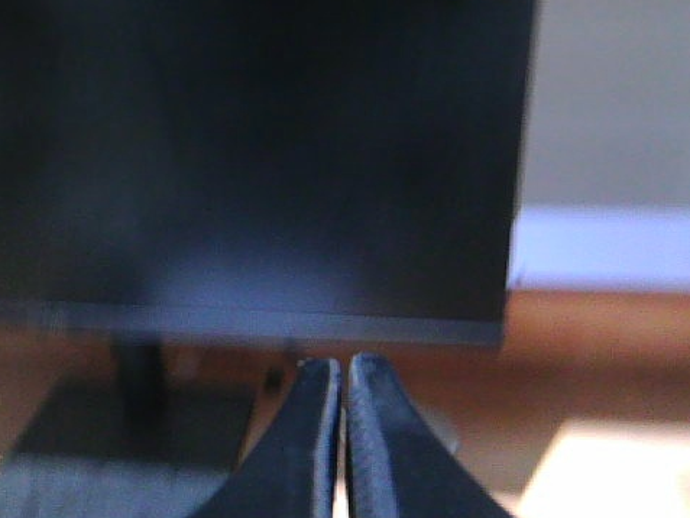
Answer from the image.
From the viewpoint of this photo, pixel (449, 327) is 44.0 centimetres away.
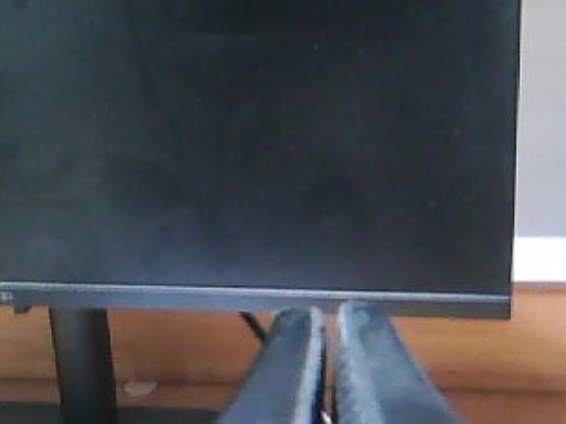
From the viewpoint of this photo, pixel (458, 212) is 43.3 centimetres away.
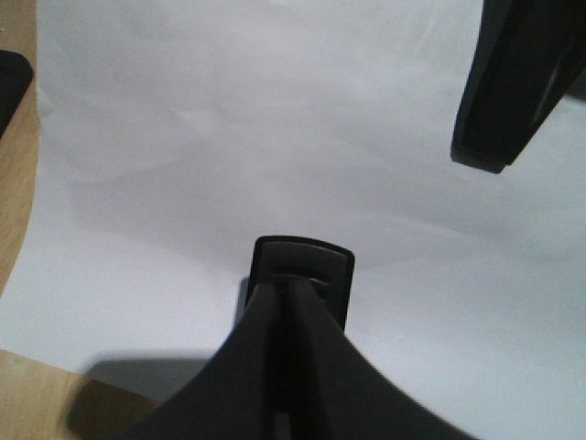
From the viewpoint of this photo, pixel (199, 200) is 23.9 centimetres away.
